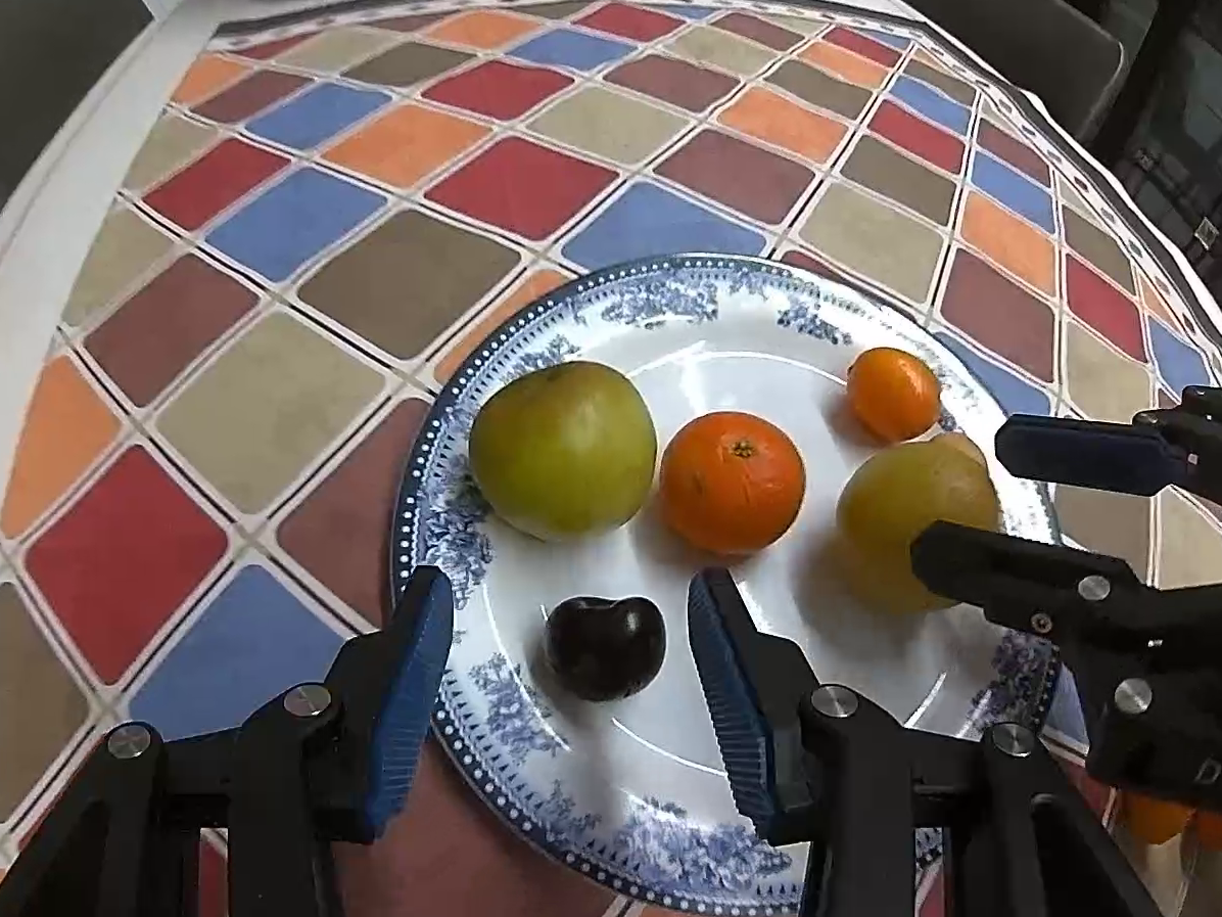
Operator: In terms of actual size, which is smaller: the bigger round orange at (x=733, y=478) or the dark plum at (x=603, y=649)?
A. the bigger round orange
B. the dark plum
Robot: B.
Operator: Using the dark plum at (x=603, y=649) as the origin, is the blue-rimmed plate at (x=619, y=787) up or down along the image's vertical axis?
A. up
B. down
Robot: B.
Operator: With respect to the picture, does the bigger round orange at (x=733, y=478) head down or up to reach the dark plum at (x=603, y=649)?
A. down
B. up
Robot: A.
